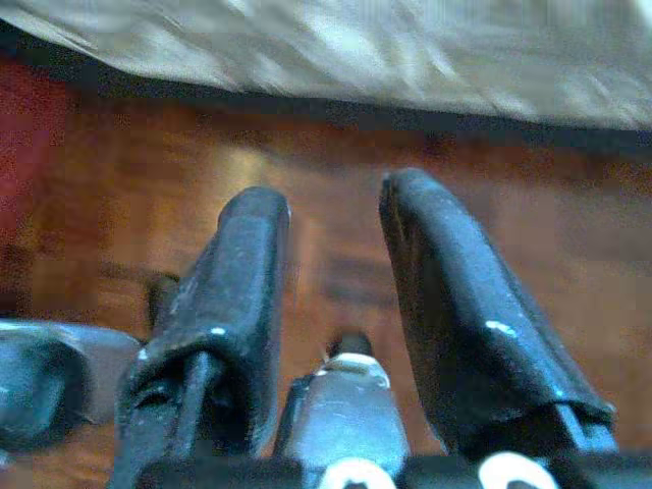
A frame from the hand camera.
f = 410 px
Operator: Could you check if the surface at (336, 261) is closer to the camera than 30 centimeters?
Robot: no
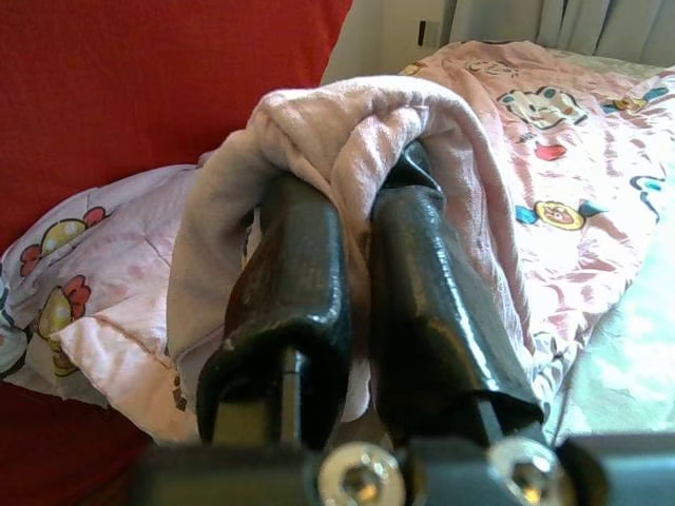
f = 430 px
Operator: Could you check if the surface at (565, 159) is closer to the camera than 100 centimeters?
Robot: yes
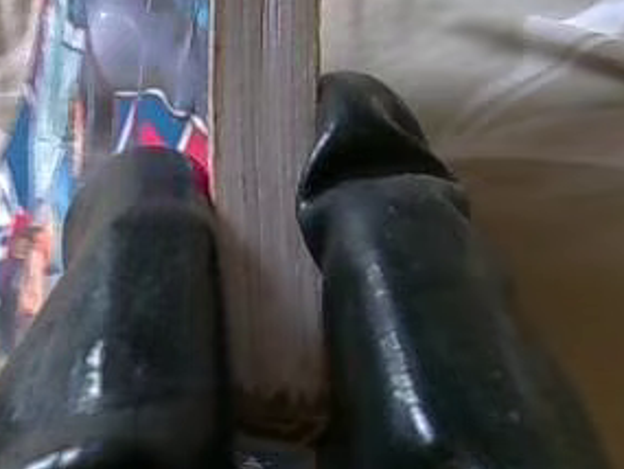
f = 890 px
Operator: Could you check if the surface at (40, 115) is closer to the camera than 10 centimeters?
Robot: no
